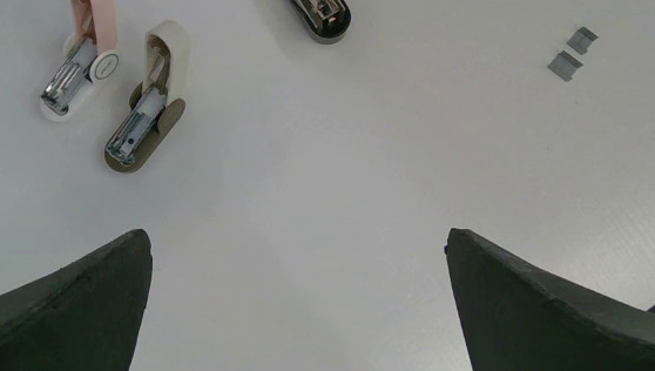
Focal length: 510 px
| real distance point x=463, y=25 to point x=222, y=216 (inches) | 8.3 |
| depth at point x=463, y=25 (inches) | 13.9 |
| depth diff point x=643, y=258 - point x=532, y=308 (inches) | 9.5 |
| point x=299, y=41 camera depth (inches) | 13.9 |
| point x=299, y=41 to point x=643, y=258 straight line (inches) | 10.7 |
| proximity winner point x=55, y=329 vs point x=222, y=216 | point x=55, y=329 |
| range to point x=432, y=351 (inches) | 13.1 |
